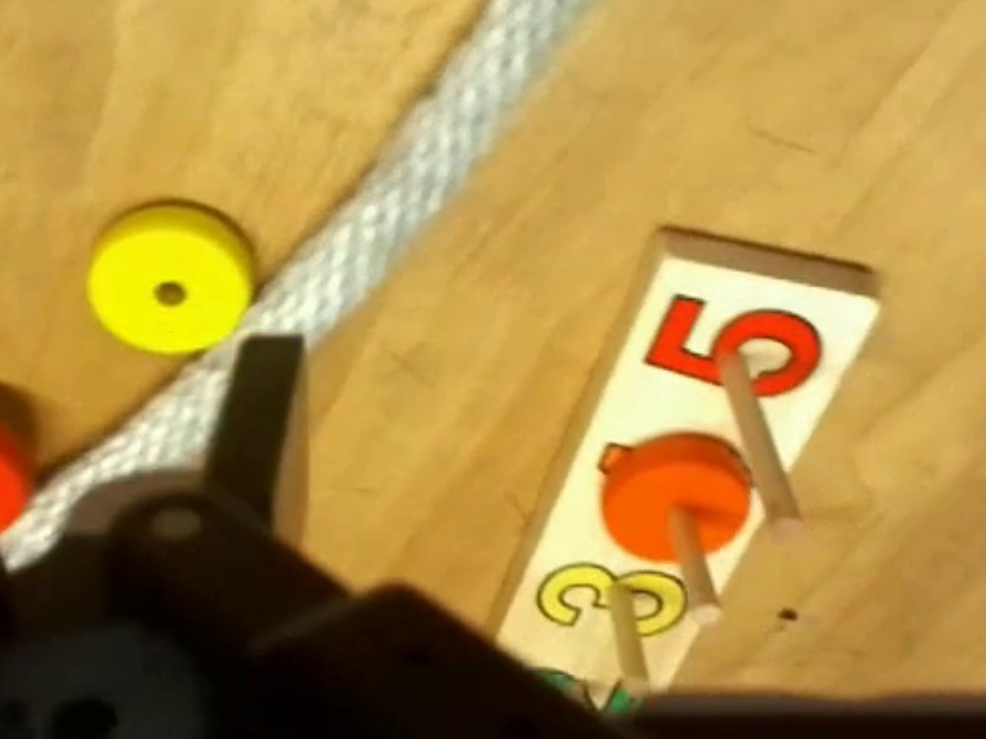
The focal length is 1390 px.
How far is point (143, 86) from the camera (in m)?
0.297
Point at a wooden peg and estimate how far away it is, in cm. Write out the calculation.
Position in the image: (783, 521)
Opposite edges: (727, 352), (788, 534)
Apparent size = sqrt((788 - 727)^2 + (534 - 352)^2) = 192 px
True size ≈ 4.6 cm
Depth = focal length * true size / apparent size = 1390 * 4.6 / 192 = 33.3 cm
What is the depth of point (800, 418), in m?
0.341
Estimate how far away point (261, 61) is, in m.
0.295
